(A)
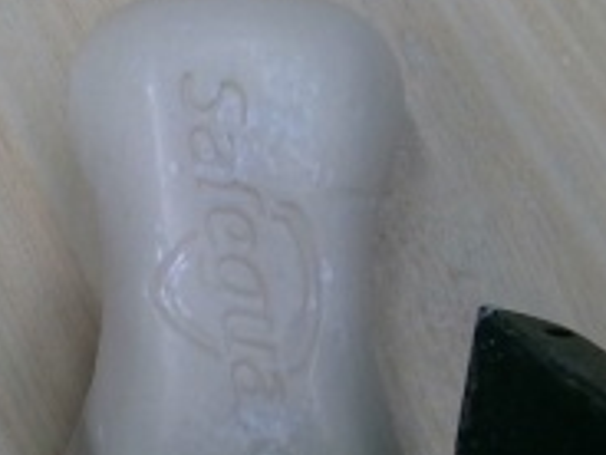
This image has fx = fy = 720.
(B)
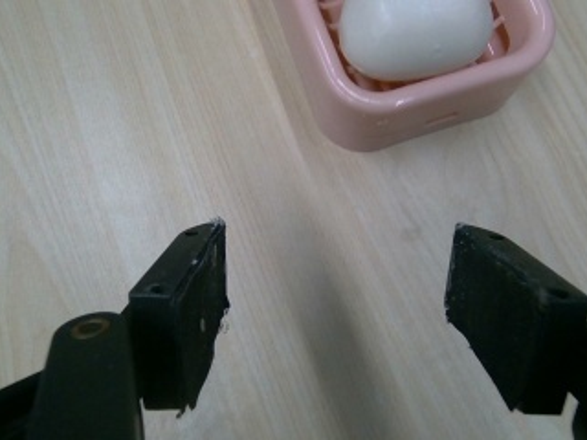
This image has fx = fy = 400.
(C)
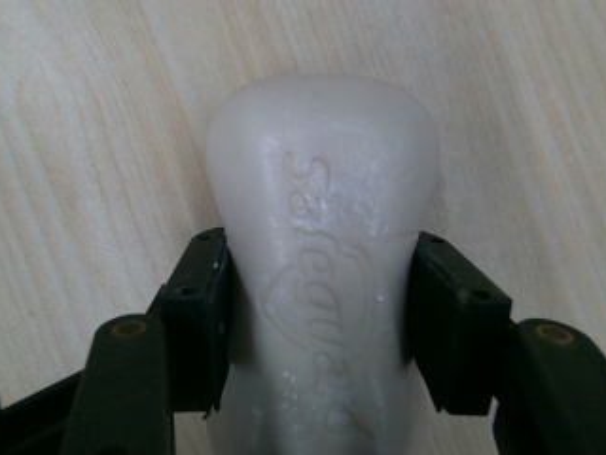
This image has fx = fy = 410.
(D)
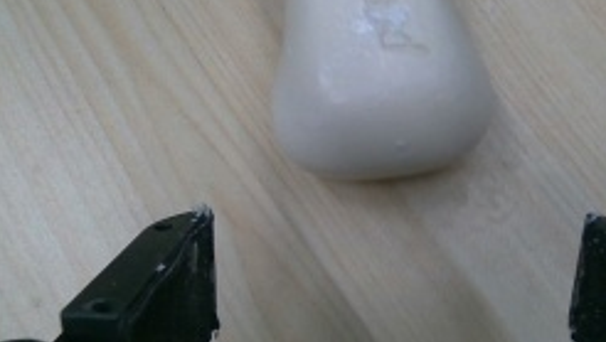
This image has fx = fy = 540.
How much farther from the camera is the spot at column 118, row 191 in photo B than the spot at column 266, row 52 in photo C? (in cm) 5.3
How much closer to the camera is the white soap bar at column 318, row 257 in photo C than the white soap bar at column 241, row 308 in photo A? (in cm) 2.5
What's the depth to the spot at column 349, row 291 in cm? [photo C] 7.0
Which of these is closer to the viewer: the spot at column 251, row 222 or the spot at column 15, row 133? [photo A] spot at column 251, row 222
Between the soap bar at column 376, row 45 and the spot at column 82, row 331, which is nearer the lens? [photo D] spot at column 82, row 331
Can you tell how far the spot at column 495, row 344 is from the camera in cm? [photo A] 9.5
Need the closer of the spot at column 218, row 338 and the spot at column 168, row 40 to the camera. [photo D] spot at column 218, row 338
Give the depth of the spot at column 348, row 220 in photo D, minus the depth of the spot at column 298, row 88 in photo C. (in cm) 6.1
